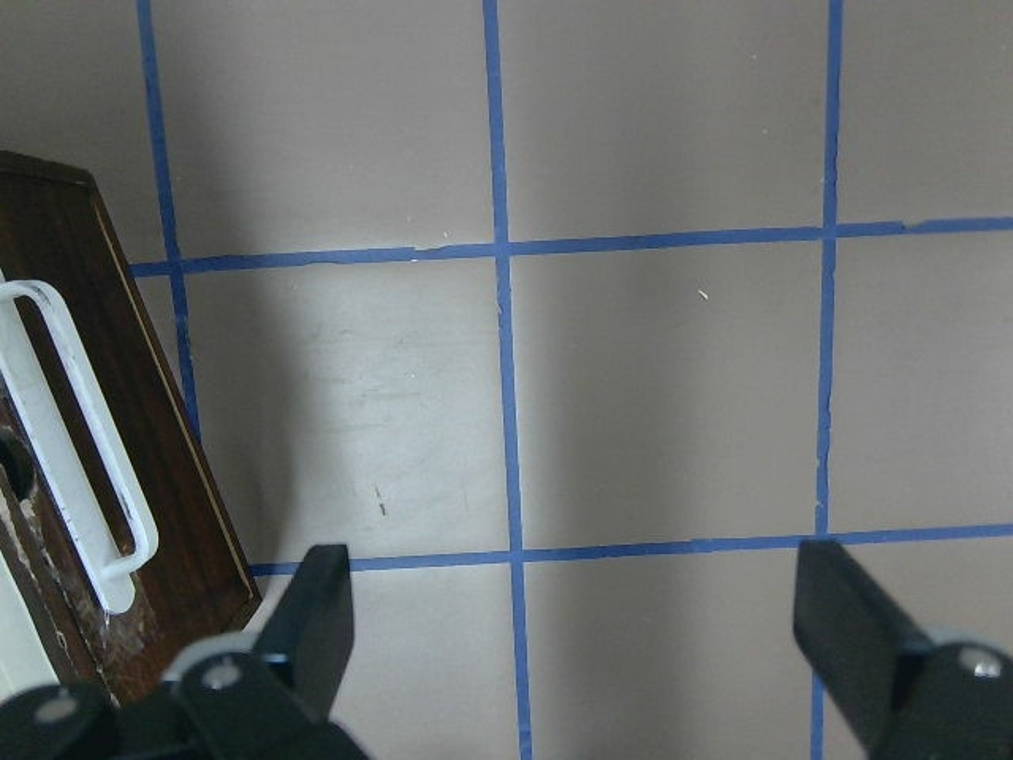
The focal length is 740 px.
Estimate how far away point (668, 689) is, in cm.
59.7
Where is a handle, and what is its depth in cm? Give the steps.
Location: (106, 566)
Opposite edges: (10, 282), (129, 572)
Apparent size = √((129 − 10)² + (572 − 282)²) = 313 px
Actual size ≈ 16.2 cm
Depth = focal length × actual size ÷ apparent size = 740 × 16.2 ÷ 313 = 38.3 cm
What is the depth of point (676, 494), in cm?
56.9
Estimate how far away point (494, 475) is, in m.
0.564
